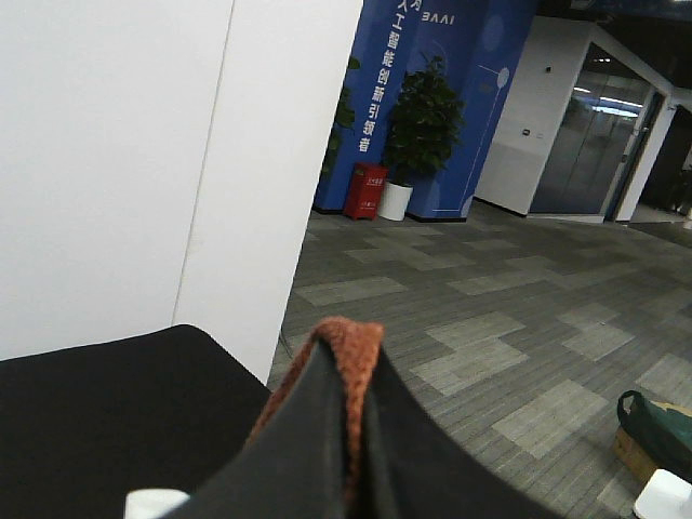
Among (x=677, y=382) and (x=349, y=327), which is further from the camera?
(x=677, y=382)

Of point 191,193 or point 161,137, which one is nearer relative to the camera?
point 161,137

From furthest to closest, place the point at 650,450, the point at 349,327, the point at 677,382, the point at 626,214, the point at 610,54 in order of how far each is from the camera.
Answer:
the point at 626,214 > the point at 610,54 > the point at 677,382 > the point at 650,450 > the point at 349,327

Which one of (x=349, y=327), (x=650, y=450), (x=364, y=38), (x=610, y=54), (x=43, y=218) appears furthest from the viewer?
(x=610, y=54)

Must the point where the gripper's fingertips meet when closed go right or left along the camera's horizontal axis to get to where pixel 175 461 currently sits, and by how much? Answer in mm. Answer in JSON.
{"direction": "left", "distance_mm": 262}

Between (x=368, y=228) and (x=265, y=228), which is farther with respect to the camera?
(x=368, y=228)

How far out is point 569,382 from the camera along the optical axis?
10.029ft

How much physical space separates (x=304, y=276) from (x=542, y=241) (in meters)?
3.697

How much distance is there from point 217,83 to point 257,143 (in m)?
0.176

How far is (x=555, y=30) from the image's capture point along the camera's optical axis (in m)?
6.495

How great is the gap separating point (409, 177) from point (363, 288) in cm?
244.2

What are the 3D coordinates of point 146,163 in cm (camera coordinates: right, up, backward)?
(-38.5, 14.0, -104.4)

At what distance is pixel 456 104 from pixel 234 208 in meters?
4.502

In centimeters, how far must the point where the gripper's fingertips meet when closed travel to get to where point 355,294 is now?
336.8

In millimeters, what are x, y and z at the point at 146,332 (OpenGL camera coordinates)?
(-440, -215, -1195)

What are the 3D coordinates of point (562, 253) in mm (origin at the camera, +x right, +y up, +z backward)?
(2391, -194, -5869)

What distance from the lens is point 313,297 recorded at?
325.1cm

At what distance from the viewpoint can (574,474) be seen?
7.425 feet

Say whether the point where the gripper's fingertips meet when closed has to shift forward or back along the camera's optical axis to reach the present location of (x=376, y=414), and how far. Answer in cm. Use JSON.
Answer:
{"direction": "back", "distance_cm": 3.6}

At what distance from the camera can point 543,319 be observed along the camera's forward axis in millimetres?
3903

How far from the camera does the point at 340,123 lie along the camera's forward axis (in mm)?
4744

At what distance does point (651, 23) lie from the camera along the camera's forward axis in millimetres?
6051

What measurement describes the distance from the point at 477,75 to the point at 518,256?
6.403 feet

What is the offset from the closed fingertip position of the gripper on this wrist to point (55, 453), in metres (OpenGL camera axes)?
(-0.425, -0.289, -0.672)

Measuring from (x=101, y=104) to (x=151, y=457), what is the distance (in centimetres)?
59.7

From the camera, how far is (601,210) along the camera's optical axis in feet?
26.219

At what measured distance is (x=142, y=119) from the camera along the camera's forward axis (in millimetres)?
1005
